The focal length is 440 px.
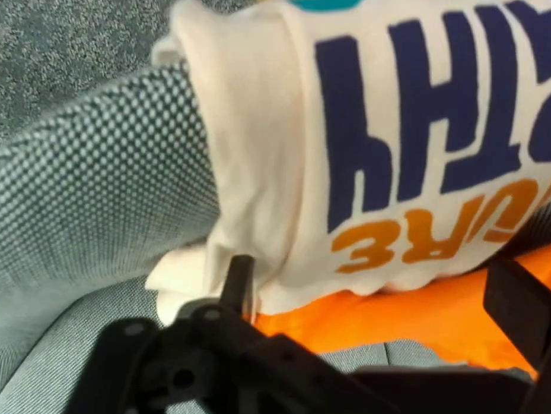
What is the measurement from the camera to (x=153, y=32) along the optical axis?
827 mm

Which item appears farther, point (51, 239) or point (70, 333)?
point (70, 333)

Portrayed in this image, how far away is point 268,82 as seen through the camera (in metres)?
0.10

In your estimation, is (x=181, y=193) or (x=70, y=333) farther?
(x=70, y=333)

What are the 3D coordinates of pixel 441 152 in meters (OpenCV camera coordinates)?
(0.047, -0.015, 0.121)

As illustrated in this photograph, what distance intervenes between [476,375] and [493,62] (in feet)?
0.25

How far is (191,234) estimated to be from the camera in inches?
5.92

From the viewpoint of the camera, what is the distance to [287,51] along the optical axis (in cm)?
10.0

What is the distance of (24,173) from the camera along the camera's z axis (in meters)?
0.11

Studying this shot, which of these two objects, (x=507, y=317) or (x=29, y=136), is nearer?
(x=29, y=136)

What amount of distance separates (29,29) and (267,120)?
833 millimetres

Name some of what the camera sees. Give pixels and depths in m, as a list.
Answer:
- beige shirt (411, 143): 0.117 m

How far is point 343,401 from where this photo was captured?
7.6 centimetres

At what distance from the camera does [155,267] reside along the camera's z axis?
0.18 meters

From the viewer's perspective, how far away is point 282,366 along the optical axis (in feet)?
0.29

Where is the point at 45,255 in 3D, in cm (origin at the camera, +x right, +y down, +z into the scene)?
(-7.2, 1.5, 14.0)

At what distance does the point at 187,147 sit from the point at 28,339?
12.71 inches

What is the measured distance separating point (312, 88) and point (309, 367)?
0.202 feet
